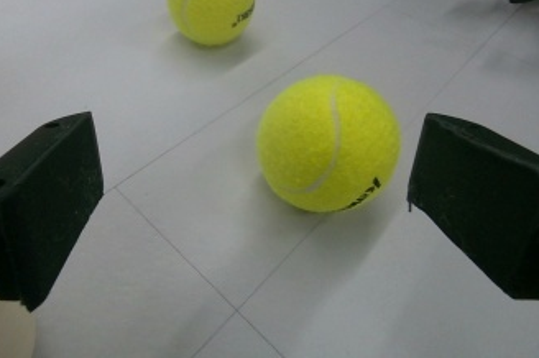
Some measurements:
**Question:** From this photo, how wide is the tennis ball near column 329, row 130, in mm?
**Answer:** Approximately 62 mm.

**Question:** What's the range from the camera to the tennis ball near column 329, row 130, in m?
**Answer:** About 0.145 m.

